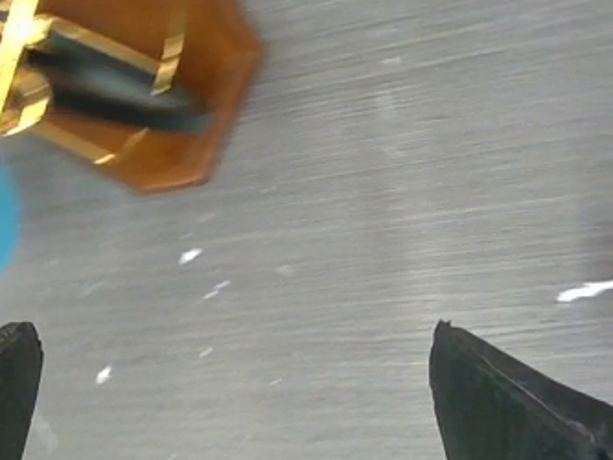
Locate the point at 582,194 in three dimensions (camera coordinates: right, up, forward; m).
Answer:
(0.146, 0.019, 0.399)

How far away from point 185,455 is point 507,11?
33.3 centimetres

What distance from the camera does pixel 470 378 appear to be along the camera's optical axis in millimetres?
126

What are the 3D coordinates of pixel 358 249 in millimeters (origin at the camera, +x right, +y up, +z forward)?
(30, -12, 432)

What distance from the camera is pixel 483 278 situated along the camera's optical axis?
0.415m

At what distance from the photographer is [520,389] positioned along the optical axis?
10.7 centimetres

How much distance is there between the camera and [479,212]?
1.356 feet

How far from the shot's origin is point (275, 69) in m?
0.438

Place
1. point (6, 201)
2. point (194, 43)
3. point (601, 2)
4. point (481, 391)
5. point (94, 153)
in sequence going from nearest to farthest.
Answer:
point (481, 391), point (6, 201), point (601, 2), point (194, 43), point (94, 153)

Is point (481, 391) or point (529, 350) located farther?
point (529, 350)

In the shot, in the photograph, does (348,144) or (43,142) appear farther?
(43,142)

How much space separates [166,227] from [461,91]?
19.8cm

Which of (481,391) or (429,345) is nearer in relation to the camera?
(481,391)

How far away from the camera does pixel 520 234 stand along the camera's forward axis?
1.340 ft

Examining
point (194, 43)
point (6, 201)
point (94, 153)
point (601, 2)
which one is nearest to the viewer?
point (6, 201)

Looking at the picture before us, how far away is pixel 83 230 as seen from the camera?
0.480m

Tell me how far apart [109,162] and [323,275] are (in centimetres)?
15.7

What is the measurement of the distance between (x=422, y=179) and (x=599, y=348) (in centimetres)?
13.2

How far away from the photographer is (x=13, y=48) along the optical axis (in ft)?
0.642

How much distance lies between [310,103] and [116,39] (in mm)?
129

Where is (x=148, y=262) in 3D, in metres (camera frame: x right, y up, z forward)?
(-0.104, -0.021, 0.468)

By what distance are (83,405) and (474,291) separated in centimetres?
27.3

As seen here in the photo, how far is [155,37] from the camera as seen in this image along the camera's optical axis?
0.439 metres
